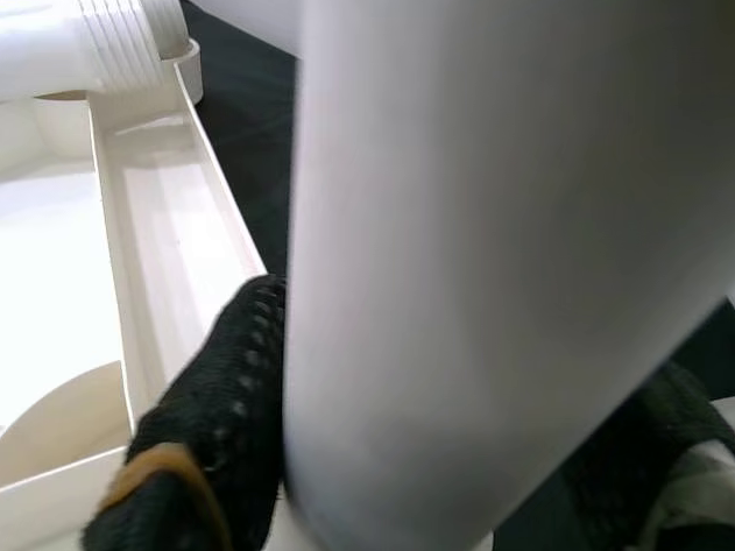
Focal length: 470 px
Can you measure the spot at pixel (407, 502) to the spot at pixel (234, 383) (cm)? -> 2.6 centimeters.
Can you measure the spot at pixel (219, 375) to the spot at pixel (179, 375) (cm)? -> 0.7 centimeters.
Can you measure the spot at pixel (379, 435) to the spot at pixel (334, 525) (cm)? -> 2.0 centimeters.
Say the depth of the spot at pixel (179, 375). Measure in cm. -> 6.5 centimeters.
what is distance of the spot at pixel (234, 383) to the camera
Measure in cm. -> 6.2 centimeters.
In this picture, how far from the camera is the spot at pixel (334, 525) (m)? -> 0.064 meters.
